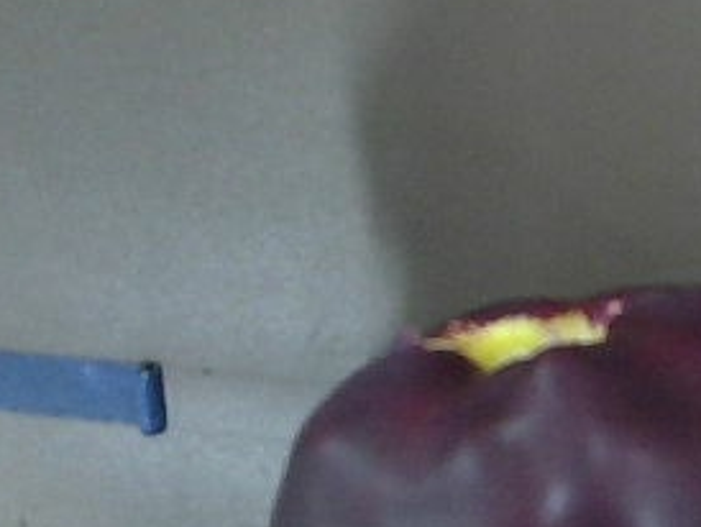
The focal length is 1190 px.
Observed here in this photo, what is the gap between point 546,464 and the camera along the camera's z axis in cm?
12.5

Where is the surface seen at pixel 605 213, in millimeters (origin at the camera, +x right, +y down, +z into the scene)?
(31, -6, 143)

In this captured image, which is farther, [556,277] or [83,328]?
[83,328]

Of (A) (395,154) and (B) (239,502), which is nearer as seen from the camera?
(A) (395,154)

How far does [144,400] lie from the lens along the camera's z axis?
0.173 m

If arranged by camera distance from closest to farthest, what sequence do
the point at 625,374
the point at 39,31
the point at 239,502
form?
1. the point at 625,374
2. the point at 39,31
3. the point at 239,502

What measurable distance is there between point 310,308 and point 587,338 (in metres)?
0.038

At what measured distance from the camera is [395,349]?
15.9 centimetres

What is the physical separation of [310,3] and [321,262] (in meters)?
0.034

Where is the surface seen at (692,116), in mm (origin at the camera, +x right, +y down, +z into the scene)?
(40, -17, 135)

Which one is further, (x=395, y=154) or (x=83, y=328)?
(x=83, y=328)

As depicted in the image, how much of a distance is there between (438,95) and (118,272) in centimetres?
5.1

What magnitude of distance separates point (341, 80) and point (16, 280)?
0.056 metres

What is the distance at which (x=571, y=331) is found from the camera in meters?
0.143

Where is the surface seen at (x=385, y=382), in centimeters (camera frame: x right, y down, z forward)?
(0.4, 1.4, 14.4)

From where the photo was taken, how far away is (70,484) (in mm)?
183

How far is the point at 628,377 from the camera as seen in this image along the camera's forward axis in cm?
13.0

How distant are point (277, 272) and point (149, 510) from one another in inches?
1.79

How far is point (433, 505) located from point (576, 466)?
0.016m

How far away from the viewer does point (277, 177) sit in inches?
6.00

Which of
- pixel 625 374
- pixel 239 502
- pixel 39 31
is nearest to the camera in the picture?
pixel 625 374

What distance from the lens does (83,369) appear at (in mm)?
173

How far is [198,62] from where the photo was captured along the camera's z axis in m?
0.148
